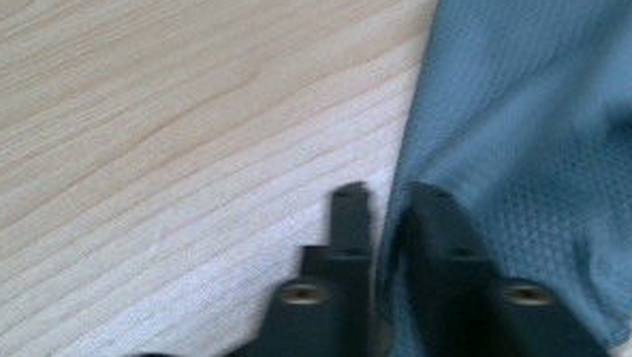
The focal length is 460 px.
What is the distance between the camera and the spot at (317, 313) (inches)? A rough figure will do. 3 inches.
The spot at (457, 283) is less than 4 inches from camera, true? Yes.
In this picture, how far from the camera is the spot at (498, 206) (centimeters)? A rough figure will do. 12 centimeters.
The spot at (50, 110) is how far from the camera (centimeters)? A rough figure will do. 16 centimeters.
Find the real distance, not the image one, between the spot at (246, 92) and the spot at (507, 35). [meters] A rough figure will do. 0.10 meters.
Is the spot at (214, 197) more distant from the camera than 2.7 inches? Yes.
